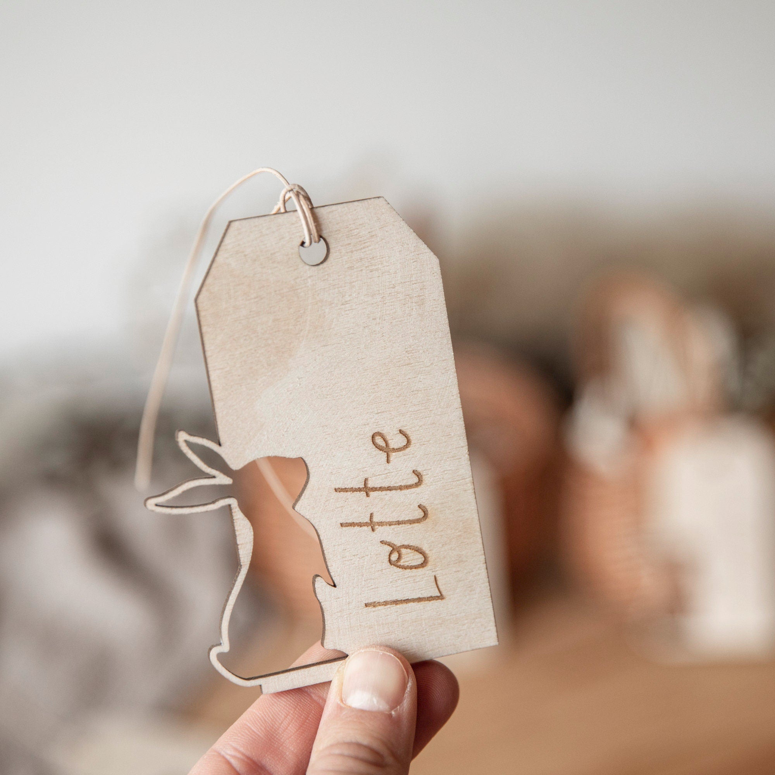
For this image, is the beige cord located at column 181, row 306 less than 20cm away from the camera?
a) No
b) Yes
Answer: a)
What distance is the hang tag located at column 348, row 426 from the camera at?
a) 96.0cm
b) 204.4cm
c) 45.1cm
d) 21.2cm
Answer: d)
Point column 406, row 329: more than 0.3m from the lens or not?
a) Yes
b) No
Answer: b)
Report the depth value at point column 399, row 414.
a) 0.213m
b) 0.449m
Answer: a)
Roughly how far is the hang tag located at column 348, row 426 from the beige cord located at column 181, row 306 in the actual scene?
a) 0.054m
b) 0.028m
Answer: a)
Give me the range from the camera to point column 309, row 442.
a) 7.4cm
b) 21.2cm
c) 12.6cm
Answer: b)
